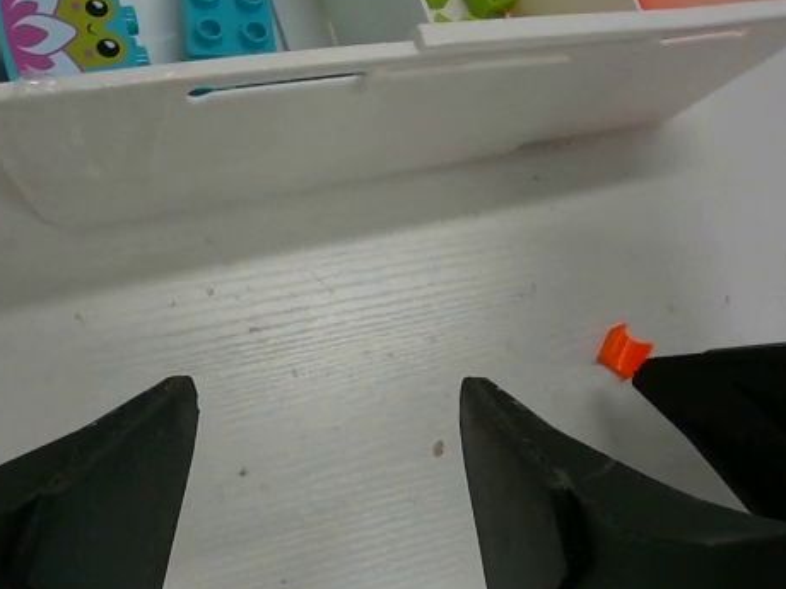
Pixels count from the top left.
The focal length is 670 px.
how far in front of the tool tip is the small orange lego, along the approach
7.8 cm
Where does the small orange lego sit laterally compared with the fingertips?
right 11.1 cm
